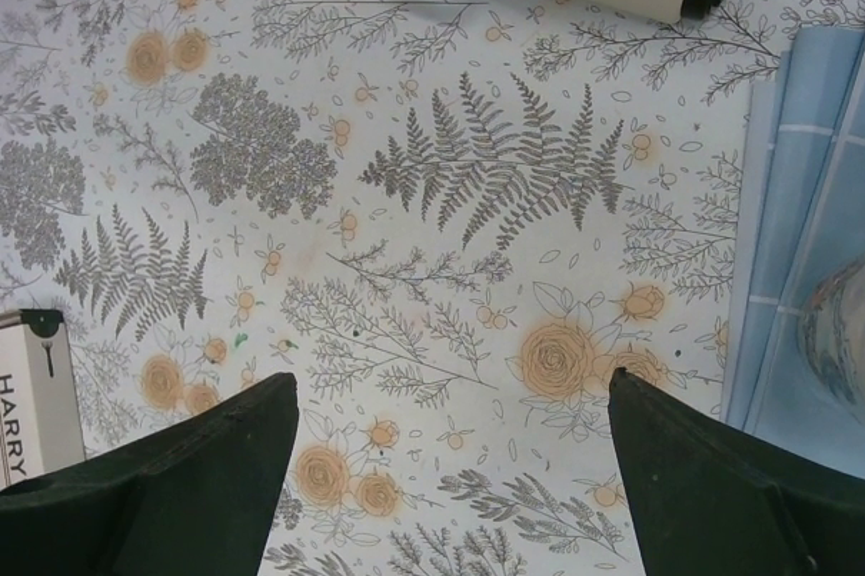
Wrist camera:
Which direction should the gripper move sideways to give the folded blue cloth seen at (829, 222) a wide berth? left
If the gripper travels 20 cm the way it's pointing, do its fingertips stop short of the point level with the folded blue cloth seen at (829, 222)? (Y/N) N
